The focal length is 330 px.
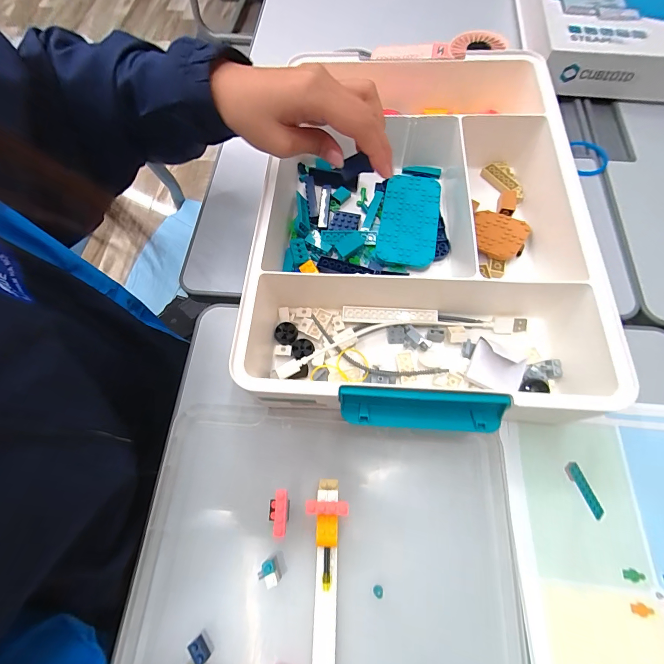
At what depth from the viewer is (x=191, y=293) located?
378 mm

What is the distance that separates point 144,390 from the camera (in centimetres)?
33.3

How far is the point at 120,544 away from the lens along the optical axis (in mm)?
257

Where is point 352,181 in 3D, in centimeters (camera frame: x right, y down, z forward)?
(2.6, -18.6, 41.3)

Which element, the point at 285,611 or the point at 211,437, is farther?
the point at 211,437

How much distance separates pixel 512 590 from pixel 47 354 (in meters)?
0.377

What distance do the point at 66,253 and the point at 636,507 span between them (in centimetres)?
53.8

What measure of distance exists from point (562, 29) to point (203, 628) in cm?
78.0

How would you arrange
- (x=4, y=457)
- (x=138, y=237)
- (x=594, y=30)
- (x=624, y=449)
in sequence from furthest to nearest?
(x=138, y=237), (x=594, y=30), (x=624, y=449), (x=4, y=457)

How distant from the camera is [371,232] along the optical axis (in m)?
0.378

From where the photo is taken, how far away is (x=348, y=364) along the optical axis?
320mm

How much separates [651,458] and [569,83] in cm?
46.6

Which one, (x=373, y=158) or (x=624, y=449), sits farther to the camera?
(x=624, y=449)

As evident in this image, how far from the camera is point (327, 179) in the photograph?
1.351 ft

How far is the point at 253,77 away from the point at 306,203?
0.158 m

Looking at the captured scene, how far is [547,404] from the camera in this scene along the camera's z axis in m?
0.238

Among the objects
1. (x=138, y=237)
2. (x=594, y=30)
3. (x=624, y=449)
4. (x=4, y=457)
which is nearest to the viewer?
(x=4, y=457)

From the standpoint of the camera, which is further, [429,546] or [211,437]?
[211,437]

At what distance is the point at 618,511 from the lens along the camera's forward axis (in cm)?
27.7

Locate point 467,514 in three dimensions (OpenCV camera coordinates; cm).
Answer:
(11.4, 15.3, 28.1)

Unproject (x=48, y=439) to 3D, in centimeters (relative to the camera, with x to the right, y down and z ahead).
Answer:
(-17.7, 6.7, 20.9)

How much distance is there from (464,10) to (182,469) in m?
0.944

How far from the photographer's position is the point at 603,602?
0.249m
